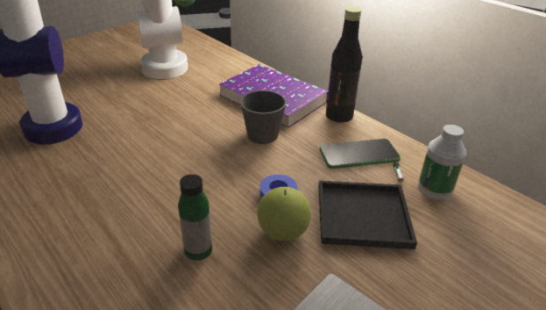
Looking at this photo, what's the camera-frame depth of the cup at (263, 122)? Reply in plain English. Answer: The photo places the cup at (263, 122) at a depth of 84.3 centimeters.
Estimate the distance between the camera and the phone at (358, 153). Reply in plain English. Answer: The distance from the camera to the phone at (358, 153) is 85.5 centimeters.
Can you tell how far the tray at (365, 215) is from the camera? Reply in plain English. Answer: The distance from the camera to the tray at (365, 215) is 72.9 centimeters.
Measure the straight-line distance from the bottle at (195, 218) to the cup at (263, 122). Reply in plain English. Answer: The distance separating the bottle at (195, 218) and the cup at (263, 122) is roughly 29.7 centimeters.
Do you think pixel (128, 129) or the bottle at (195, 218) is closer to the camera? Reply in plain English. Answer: Looking at pixel (128, 129) and the bottle at (195, 218), what sits nearer the lens is the bottle at (195, 218).
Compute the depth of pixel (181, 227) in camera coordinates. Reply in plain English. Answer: The camera's distance to pixel (181, 227) comes out to 61.9 centimeters.
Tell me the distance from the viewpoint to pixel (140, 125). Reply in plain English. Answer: Pixel (140, 125) appears at a camera distance of 92.8 centimeters.
